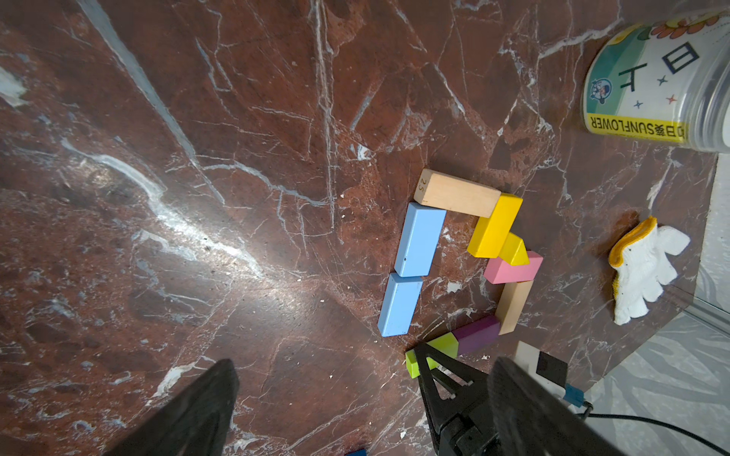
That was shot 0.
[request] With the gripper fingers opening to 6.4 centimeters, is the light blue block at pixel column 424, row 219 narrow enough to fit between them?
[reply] Yes.
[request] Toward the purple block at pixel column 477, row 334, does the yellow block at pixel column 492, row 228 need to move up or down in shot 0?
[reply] down
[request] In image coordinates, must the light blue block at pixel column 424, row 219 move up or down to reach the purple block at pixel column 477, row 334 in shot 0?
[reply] down
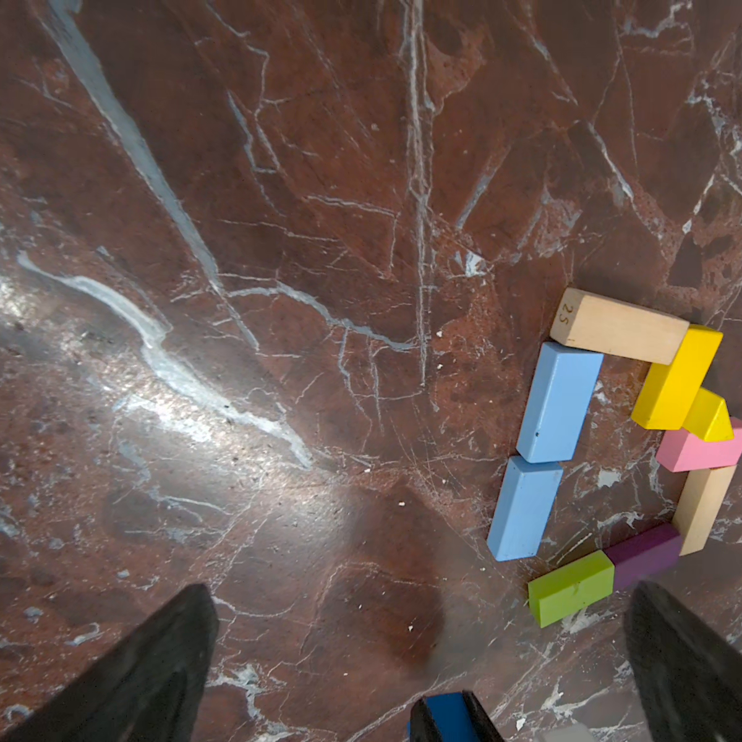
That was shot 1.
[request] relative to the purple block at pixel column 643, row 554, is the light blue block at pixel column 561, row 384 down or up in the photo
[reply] up
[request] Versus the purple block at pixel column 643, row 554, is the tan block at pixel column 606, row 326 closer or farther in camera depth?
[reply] closer
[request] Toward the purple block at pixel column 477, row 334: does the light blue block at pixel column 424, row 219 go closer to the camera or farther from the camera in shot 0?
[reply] farther
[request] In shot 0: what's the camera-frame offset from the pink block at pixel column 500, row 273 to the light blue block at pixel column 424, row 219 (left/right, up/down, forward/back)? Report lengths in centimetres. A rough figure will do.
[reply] left 9; up 5; back 6
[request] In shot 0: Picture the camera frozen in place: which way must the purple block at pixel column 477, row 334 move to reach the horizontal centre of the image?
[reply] left
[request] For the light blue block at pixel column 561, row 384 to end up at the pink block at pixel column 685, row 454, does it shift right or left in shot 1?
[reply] right
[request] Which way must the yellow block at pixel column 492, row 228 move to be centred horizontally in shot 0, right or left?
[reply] left
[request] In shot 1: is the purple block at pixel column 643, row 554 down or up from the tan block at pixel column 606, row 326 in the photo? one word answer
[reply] down
